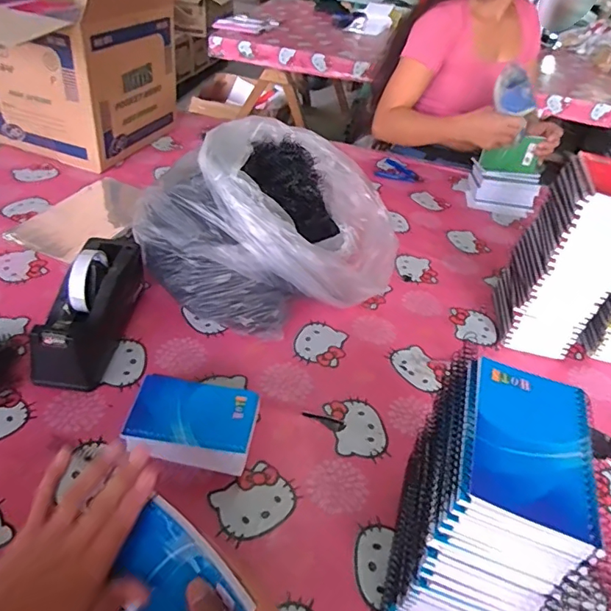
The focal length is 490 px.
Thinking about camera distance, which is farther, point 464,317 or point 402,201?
point 402,201

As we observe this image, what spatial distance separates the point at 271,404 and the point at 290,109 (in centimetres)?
228.5

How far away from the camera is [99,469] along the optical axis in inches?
16.02

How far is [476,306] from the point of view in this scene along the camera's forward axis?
2.776 feet

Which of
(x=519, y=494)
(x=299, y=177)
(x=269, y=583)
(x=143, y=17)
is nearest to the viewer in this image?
(x=519, y=494)

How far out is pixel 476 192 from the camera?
1.127 metres

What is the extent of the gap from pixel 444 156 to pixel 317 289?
0.729m

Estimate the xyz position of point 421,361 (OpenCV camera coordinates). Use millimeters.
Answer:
(169, 78, 734)

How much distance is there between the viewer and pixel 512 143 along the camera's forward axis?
1056mm

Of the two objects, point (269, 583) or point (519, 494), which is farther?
point (269, 583)

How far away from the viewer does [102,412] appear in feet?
2.005

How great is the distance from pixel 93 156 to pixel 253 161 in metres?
0.455

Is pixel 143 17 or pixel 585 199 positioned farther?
pixel 143 17

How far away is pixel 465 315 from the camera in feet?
2.717

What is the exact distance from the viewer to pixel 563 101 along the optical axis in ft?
6.573

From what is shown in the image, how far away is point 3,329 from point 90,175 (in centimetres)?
45.7

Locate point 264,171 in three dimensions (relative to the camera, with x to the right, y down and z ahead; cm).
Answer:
(-6.5, -21.2, 75.4)

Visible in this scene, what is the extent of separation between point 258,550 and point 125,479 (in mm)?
182

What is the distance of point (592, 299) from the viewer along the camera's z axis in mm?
674

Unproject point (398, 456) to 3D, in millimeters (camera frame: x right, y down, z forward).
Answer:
(110, 175, 608)

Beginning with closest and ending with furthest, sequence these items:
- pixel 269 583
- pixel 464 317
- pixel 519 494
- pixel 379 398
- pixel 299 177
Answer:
pixel 519 494 → pixel 269 583 → pixel 379 398 → pixel 299 177 → pixel 464 317

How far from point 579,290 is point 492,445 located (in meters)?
0.404

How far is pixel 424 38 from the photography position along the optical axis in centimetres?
111.0
